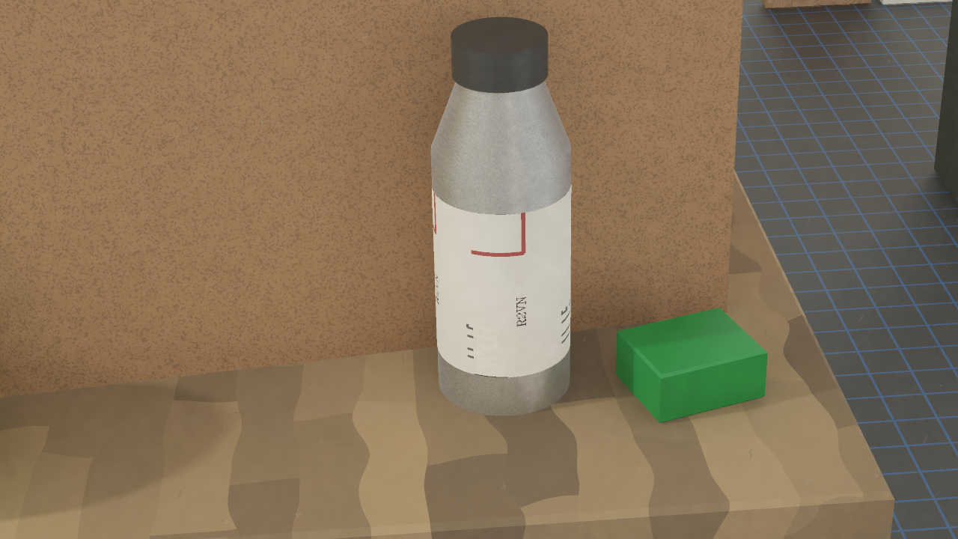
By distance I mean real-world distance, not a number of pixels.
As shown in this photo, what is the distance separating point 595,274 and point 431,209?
0.215 ft

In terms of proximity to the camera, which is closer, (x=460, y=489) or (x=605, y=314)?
(x=460, y=489)

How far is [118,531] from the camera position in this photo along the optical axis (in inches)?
22.08

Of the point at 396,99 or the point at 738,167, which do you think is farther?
the point at 738,167

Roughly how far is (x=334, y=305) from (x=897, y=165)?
2401 mm

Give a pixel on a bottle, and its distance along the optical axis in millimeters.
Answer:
(501, 224), 578 millimeters

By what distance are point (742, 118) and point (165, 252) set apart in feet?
8.358

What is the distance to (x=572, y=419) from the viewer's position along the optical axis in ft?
2.000

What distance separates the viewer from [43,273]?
23.98 inches

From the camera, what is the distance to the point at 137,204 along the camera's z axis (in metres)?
0.604

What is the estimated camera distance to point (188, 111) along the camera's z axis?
59.2 centimetres

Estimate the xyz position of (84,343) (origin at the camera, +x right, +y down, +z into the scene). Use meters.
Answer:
(-0.133, 0.025, 0.624)

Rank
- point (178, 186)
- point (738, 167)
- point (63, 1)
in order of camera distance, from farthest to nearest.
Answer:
point (738, 167)
point (178, 186)
point (63, 1)

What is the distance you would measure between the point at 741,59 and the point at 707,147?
2728 millimetres

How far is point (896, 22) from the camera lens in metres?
3.454

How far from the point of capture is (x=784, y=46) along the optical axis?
3362mm

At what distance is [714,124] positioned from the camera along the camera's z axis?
0.631 meters

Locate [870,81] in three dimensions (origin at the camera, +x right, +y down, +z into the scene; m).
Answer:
(0.677, -0.326, 3.218)
